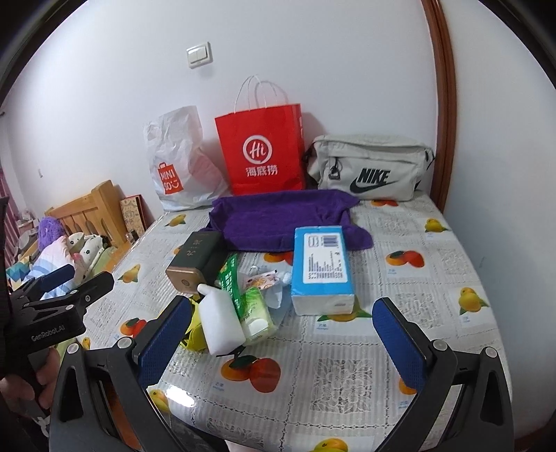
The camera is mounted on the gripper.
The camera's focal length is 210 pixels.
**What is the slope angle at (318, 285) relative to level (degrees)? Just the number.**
5

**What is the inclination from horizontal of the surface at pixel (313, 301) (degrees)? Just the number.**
89

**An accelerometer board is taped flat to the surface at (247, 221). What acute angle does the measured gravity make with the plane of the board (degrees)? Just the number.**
89

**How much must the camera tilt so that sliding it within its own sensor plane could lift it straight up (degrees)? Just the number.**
34

